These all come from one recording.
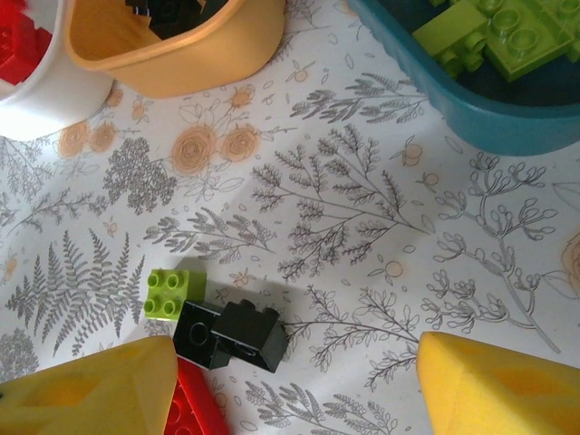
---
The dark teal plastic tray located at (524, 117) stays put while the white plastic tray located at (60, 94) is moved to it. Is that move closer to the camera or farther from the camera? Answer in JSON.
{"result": "closer"}
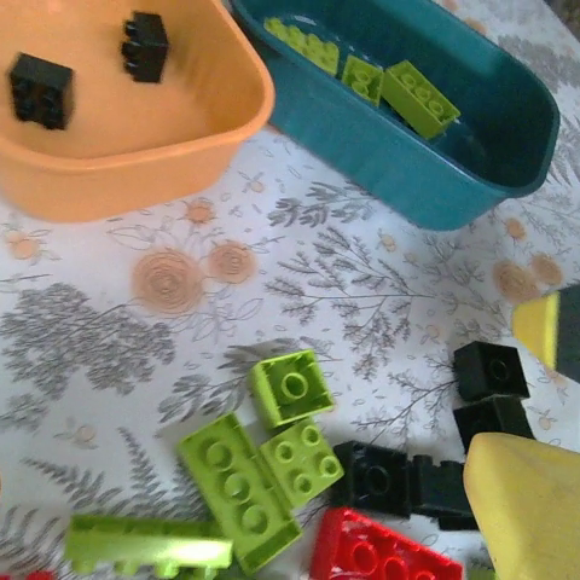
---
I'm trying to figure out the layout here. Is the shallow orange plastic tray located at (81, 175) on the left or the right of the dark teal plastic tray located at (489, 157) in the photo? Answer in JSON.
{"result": "left"}
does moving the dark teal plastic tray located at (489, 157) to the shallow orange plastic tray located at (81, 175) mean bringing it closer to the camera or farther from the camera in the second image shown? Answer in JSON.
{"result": "closer"}
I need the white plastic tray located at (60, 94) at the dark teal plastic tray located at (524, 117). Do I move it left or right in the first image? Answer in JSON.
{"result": "right"}
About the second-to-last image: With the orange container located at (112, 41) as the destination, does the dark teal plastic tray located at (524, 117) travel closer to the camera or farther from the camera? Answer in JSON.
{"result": "farther"}
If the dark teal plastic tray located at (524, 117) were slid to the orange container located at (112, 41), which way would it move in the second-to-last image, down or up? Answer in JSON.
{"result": "up"}
